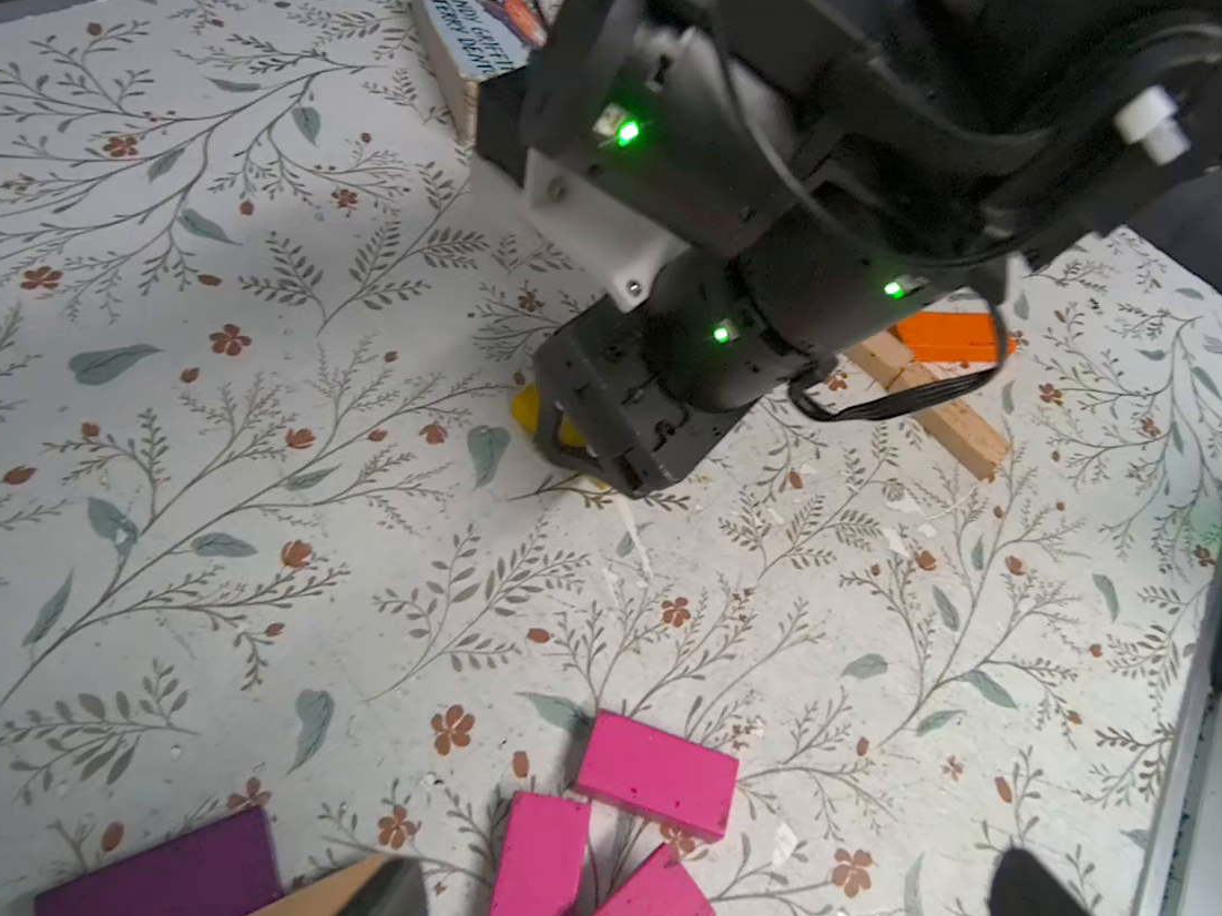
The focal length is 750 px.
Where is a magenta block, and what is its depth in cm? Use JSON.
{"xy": [543, 841], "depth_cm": 26.2}
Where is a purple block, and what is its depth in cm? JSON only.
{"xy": [122, 915], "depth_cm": 22.1}
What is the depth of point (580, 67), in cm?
15.5
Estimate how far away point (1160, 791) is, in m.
0.36
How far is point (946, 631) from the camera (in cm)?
37.5
